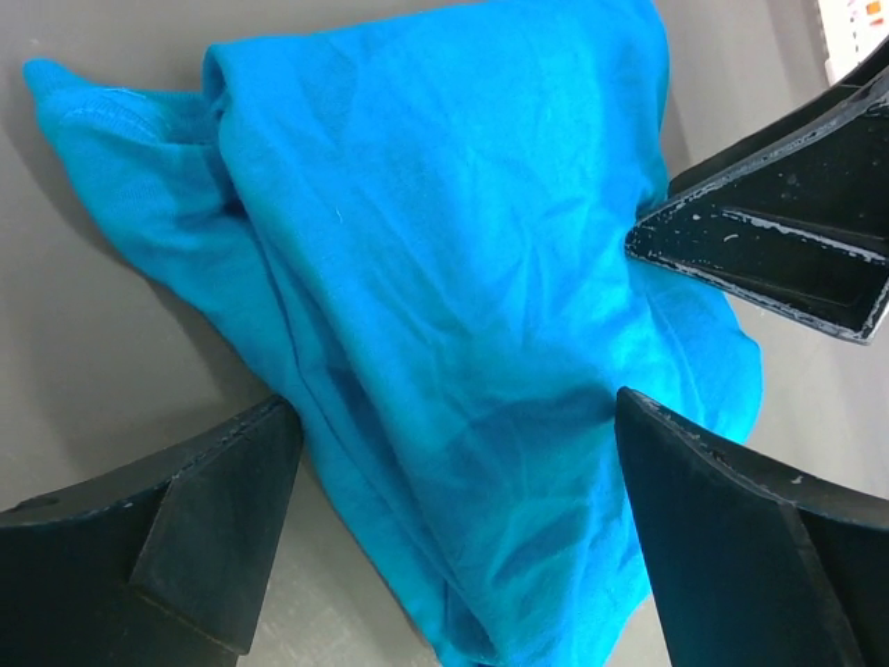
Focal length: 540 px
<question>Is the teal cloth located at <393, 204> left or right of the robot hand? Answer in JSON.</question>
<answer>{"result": "left"}</answer>
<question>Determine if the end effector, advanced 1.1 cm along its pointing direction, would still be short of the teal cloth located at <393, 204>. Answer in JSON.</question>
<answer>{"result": true}</answer>
